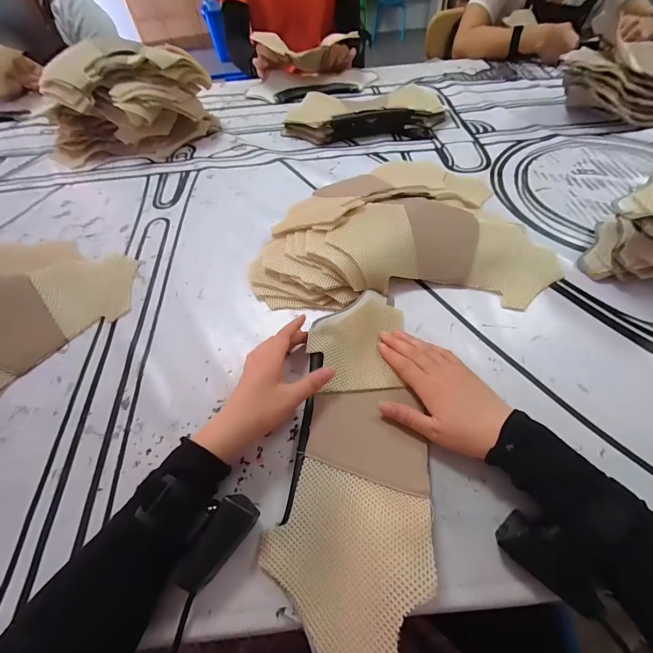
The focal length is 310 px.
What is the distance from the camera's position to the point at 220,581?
26.5cm

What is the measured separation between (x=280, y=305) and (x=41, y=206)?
0.508 metres

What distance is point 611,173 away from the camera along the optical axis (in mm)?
548

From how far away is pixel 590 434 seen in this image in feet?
1.027

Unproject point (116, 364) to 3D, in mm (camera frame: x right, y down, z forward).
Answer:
(-261, 48, 380)

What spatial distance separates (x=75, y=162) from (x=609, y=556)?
1016mm

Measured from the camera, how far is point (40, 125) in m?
0.772

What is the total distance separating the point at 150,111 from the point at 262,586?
0.788m

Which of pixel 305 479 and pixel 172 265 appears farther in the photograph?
pixel 172 265

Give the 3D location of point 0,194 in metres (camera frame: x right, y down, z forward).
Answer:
(-0.633, -0.257, 0.595)

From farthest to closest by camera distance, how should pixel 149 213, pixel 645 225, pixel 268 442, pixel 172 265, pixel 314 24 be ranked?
1. pixel 314 24
2. pixel 149 213
3. pixel 172 265
4. pixel 645 225
5. pixel 268 442

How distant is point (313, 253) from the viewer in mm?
420

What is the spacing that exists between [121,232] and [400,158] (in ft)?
1.754

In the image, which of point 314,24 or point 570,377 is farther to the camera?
point 314,24

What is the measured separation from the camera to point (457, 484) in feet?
0.963

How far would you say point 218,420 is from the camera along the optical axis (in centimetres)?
28.1

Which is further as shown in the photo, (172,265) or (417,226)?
(172,265)

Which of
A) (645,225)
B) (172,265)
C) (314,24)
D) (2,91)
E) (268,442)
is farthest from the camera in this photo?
(314,24)

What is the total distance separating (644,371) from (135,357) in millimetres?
597

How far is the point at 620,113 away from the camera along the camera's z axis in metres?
0.614

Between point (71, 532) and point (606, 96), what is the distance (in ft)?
3.492

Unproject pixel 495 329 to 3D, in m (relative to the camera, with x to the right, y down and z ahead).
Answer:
(0.213, 0.004, 0.385)

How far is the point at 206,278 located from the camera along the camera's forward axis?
0.453 m
